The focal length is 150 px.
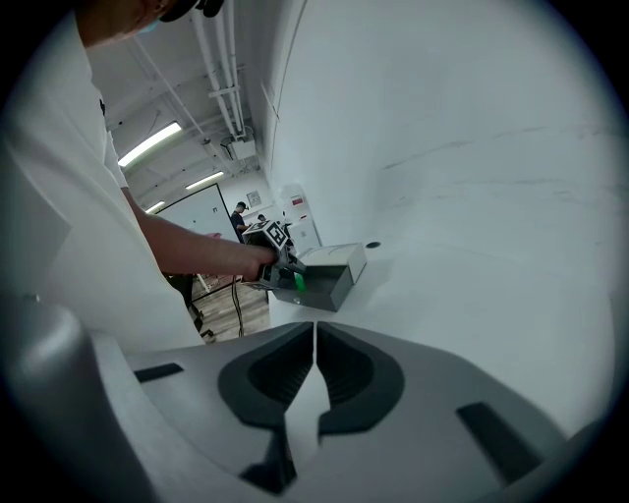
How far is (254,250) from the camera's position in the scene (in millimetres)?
309

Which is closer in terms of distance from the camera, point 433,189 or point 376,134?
point 433,189

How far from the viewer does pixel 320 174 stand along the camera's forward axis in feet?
3.56

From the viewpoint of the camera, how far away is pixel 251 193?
4407mm

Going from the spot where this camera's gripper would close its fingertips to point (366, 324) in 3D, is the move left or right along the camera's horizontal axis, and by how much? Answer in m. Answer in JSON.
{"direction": "right", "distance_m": 0.110}

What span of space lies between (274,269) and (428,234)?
0.53 metres

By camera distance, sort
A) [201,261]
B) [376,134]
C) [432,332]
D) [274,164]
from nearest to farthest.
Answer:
[432,332] → [201,261] → [376,134] → [274,164]

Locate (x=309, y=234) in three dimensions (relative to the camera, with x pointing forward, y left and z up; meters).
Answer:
(1.721, 0.064, 0.171)

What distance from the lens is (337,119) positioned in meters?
0.64

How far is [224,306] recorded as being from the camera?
6.925 ft

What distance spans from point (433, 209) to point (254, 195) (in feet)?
16.19

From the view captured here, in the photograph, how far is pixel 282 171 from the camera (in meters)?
2.17

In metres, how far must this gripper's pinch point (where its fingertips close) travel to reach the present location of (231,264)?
0.23

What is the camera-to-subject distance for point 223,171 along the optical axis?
3729mm

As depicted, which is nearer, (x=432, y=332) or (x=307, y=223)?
(x=432, y=332)

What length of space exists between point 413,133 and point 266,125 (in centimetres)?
244.9

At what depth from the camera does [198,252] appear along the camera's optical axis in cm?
23.9

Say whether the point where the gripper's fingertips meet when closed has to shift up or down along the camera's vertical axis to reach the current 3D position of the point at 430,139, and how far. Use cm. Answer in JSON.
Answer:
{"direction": "up", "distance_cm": 37.7}

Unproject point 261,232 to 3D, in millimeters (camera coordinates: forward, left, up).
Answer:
(317, 116, 37)

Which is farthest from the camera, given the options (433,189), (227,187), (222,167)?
(227,187)

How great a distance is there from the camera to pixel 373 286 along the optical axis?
37.2cm

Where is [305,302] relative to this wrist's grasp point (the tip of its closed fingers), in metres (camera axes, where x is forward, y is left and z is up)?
(0.275, 0.018, -0.088)

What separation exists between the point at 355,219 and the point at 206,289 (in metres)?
3.35

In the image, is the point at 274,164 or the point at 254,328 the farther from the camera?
the point at 274,164

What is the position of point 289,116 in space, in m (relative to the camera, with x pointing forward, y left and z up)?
(1.122, 0.238, 1.254)

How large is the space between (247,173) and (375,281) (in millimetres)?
5200

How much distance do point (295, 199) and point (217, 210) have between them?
1.00 metres
